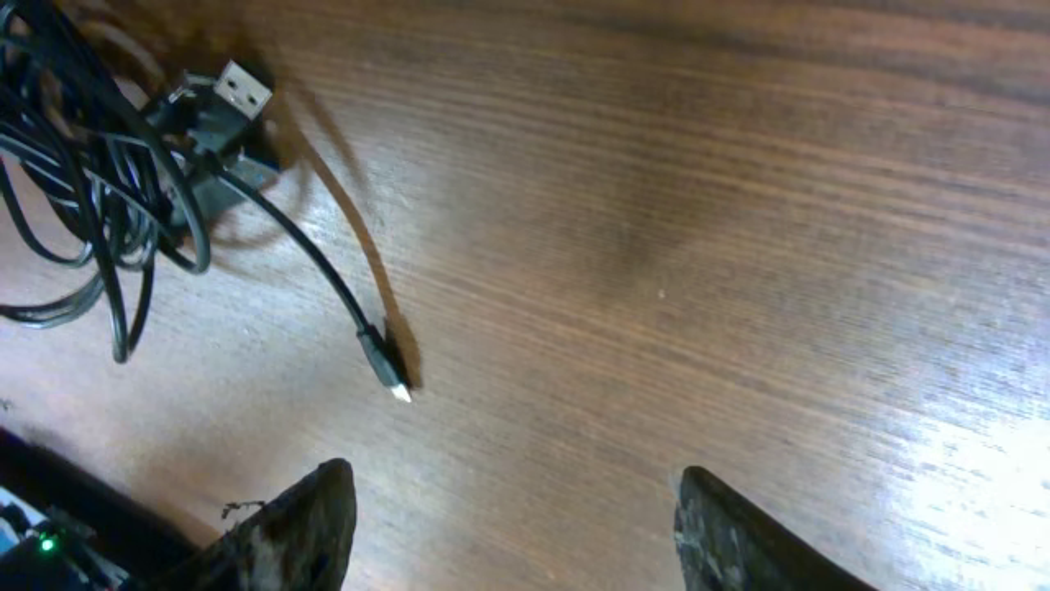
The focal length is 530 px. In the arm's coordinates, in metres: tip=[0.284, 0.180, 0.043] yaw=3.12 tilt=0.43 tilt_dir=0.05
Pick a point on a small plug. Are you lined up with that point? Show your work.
Small plug: at (384, 360)
Going straight down, the gripper lands at: (607, 344)
Offset right in the picture ≈ -0.072 m
Offset up in the picture ≈ -0.022 m
Picture right, in the arm's axes = (cos(yaw), sin(yaw)) = (cos(3.12), sin(3.12)) = (-1.000, 0.022)
Picture up, in the arm's axes = (-sin(yaw), cos(yaw)) = (-0.022, -1.000)
Move = offset right × picture right + offset up × picture up = -0.072 × (-1.000, 0.022) + (-0.022) × (-0.022, -1.000) = (0.072, 0.020) m
Goal = tip + move = (0.284, 0.180) + (0.072, 0.020) = (0.356, 0.200) m
Length of the move = √(0.072² + 0.020²) = 0.075 m
Lined up (within 0.02 m)? 0.075 ≥ 0.02, so no
